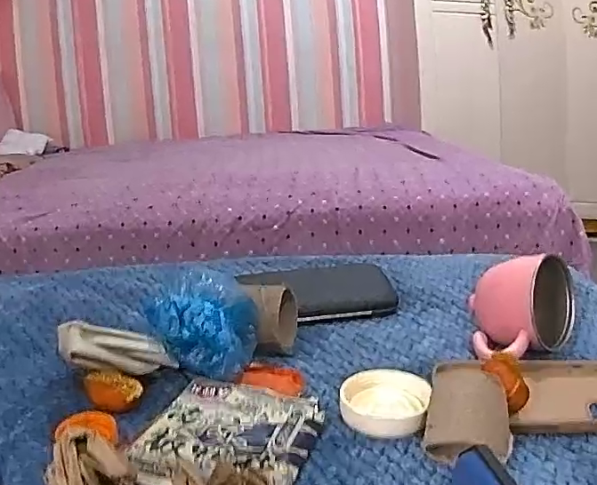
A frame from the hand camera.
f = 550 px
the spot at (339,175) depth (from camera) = 128.2 cm.
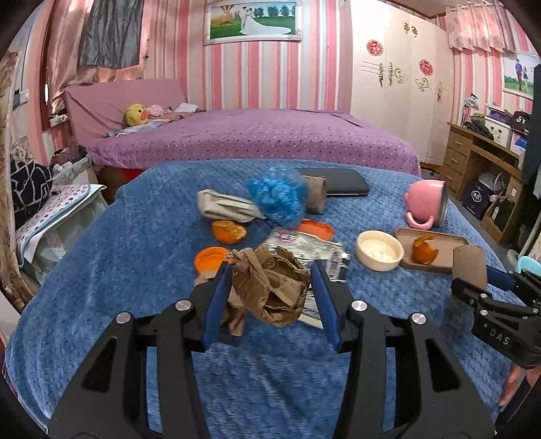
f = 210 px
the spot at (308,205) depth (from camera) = 29.5 cm.
